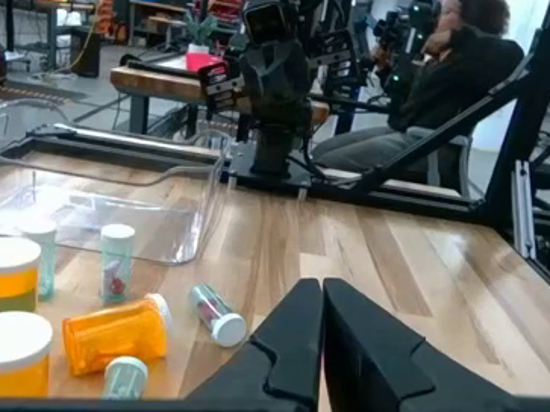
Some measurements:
- To close the gap between the orange medicine bottle at (109,333) and the white cap at (5,340) by moving only the white cap at (5,340), which way should the arm slide it in the image, right or left?
- Right
- Suppose the image were accidentally flipped horizontally. Would the white cap at (5,340) then show up to the left or right of the white-capped vial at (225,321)?
- Right
